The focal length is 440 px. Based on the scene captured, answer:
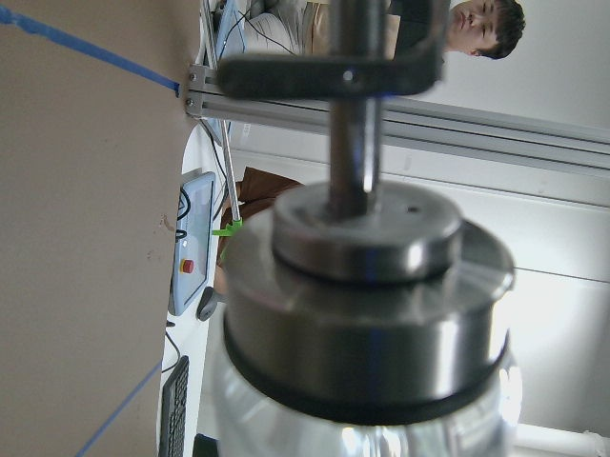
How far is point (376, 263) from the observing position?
0.148 m

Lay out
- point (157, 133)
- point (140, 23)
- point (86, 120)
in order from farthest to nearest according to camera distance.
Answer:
point (157, 133), point (140, 23), point (86, 120)

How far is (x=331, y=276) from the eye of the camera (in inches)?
6.02

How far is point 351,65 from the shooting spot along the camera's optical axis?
136 mm

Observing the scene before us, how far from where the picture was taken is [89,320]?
435 mm

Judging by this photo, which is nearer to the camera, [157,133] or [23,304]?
[23,304]

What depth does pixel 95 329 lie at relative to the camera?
45.2cm

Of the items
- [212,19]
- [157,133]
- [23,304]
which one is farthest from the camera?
[212,19]

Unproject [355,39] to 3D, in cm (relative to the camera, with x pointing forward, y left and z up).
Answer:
(14.3, -1.6, 6.1)

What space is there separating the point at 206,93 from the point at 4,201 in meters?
0.337

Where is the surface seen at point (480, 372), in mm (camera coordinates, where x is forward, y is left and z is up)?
(167, -66, -55)

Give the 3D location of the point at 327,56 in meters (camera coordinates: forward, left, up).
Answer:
(0.136, -0.007, 0.053)

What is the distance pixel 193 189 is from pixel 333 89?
2.773 ft

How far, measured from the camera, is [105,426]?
1.682 feet

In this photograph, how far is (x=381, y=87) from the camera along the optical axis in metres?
0.140

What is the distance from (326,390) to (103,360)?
16.23 inches

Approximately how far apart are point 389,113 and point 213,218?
0.726 metres

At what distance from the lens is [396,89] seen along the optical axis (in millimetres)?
143

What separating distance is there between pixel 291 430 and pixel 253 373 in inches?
1.54

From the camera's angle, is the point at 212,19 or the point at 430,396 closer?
the point at 430,396

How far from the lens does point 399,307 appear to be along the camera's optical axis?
0.146m

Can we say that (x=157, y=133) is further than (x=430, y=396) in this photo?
Yes

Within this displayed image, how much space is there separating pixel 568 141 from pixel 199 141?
749mm
